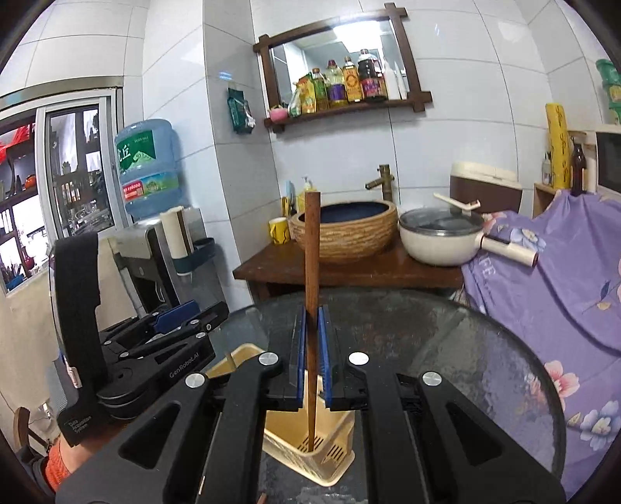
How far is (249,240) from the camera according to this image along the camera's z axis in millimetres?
981

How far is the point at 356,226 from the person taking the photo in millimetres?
686

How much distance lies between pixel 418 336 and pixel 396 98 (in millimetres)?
851

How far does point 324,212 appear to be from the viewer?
99.2 centimetres

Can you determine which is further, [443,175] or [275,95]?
[275,95]

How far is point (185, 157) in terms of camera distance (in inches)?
33.30

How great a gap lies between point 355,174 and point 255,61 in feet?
2.646

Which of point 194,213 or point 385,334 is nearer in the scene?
point 385,334

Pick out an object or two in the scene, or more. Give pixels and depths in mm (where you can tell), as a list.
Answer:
- yellow holder (332, 466)
- wooden stick (311, 271): 112 mm

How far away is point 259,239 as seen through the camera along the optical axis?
1045 mm

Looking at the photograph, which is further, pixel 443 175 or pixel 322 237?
pixel 443 175

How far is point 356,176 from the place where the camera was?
1027 mm

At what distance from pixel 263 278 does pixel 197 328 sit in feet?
2.272

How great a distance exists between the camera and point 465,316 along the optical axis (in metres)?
0.419

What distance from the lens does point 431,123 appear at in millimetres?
810

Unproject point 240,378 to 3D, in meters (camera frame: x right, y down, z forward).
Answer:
(-0.022, 0.041, 0.067)

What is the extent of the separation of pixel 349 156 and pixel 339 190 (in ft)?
0.556

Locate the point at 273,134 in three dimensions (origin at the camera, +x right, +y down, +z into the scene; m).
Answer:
(-0.185, -0.582, 1.090)
